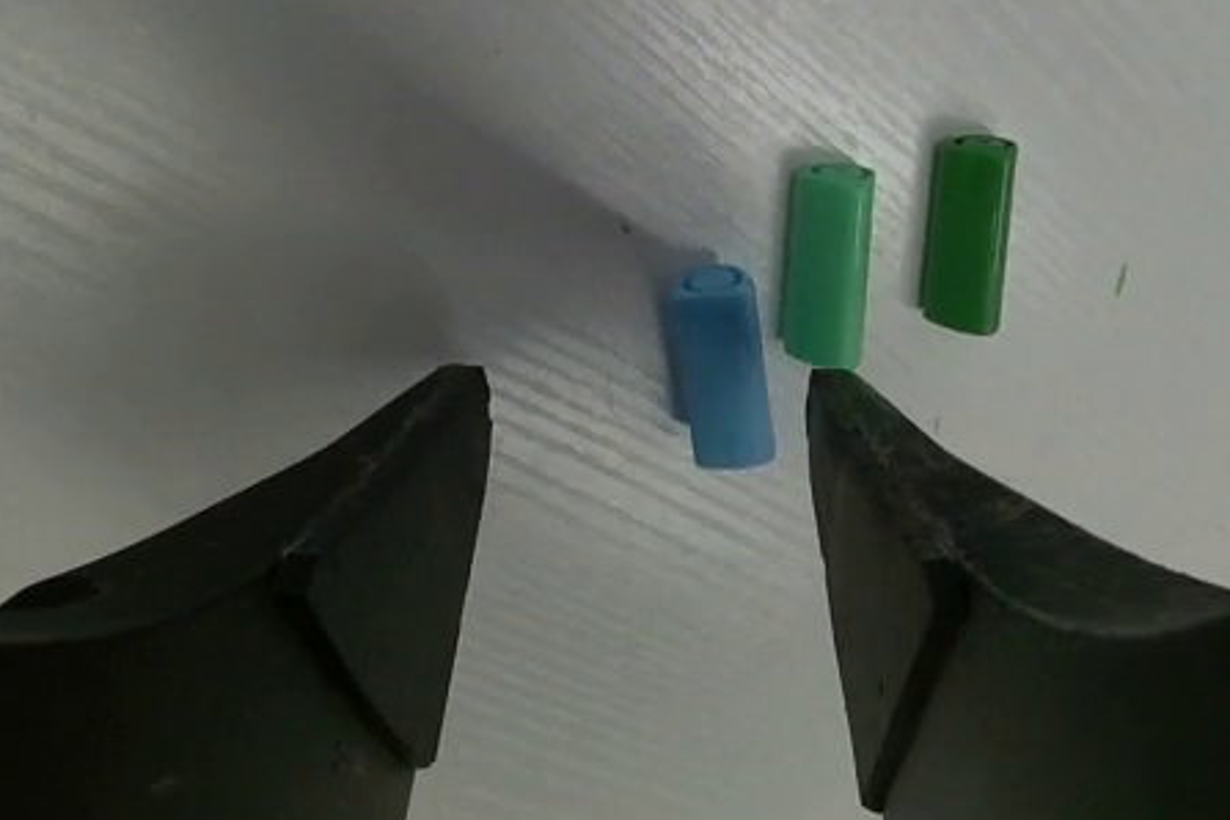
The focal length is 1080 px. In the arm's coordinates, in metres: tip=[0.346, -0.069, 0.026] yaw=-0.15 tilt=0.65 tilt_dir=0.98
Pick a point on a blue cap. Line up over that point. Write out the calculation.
Blue cap: at (714, 337)
Where the gripper would land: (618, 349)
Error right in the picture ~ 0.012 m
Error up in the picture ~ 0.003 m
Picture right, in the arm's axes = (cos(yaw), sin(yaw)) = (cos(-0.15), sin(-0.15)) = (0.989, -0.149)
Picture up, in the arm's axes = (-sin(yaw), cos(yaw)) = (0.149, 0.989)
Move = error right * picture right + error up * picture up = 0.012 * (0.989, -0.149) + 0.003 * (0.149, 0.989) = (0.012, 0.001) m
Goal = tip + move = (0.346, -0.069) + (0.012, 0.001) = (0.358, -0.068) m
Length of the move = sqrt(0.012**2 + 0.001**2) = 0.012 m
Lined up to begin with (within 0.02 m)? 0.012 < 0.02, so yes
